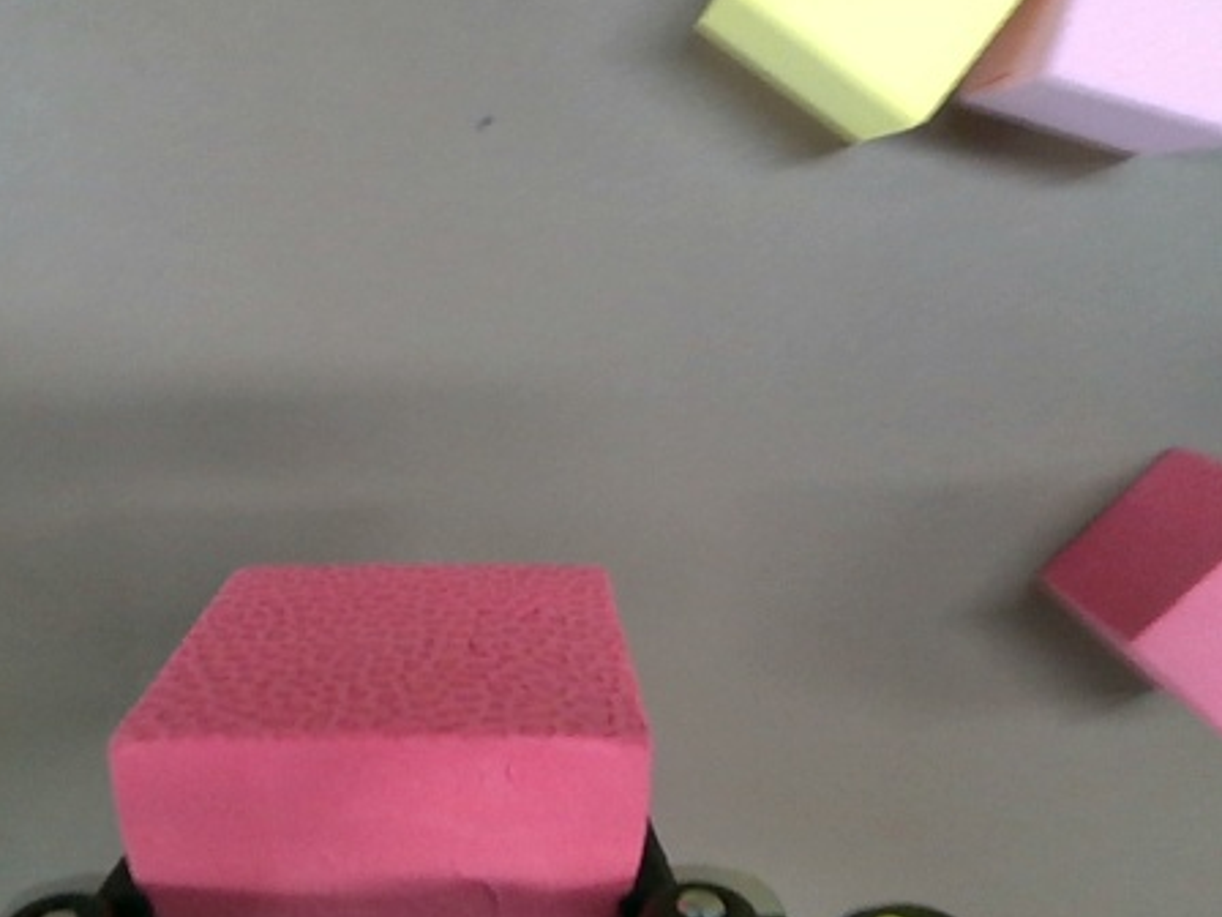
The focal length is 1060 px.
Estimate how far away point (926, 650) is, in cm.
35.3
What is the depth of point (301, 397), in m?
0.355
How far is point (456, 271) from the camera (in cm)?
34.3
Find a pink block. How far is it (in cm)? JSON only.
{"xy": [1168, 36], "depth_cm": 25.9}
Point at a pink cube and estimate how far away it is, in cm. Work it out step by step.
Location: (380, 773)
Endpoints: (121, 820), (645, 820)
Size in the image = 645 - 121 = 524 px
Real size ≈ 6.0 cm
Depth = focal length · real size / size in the image = 1060 · 6.0 / 524 = 12.1 cm
